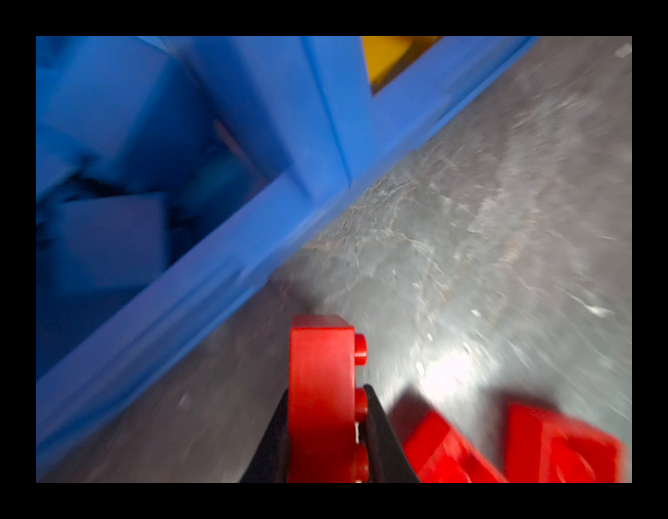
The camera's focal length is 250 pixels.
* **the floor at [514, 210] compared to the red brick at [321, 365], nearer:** The red brick
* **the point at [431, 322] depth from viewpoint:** 12.6 centimeters
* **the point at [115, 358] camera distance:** 6.5 centimeters
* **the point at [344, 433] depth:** 6.9 centimeters
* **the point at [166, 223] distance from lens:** 9.1 centimeters
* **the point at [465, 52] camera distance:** 7.8 centimeters
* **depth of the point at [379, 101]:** 7.4 centimeters
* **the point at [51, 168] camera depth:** 8.7 centimeters
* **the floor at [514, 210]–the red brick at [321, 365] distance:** 12.8 centimeters
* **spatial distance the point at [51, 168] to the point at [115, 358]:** 7.5 centimeters
